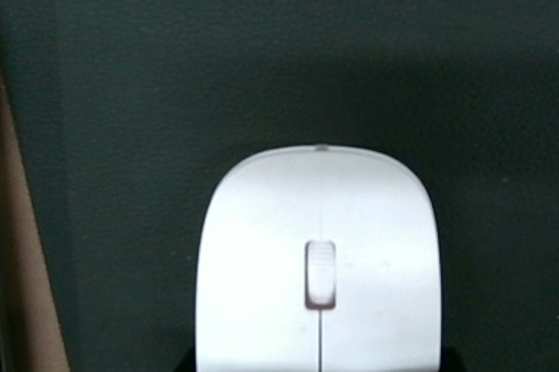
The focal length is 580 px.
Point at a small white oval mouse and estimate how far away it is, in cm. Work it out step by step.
Location: (319, 290)
Edges: (196, 337), (440, 337)
Size in the image = 440 - 196 = 244 px
True size ≈ 5.6 cm
Distance = focal length × true size / size in the image = 580 × 5.6 / 244 = 13.3 cm
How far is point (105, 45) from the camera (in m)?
0.150
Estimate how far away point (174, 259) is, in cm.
16.2
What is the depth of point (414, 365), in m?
0.133
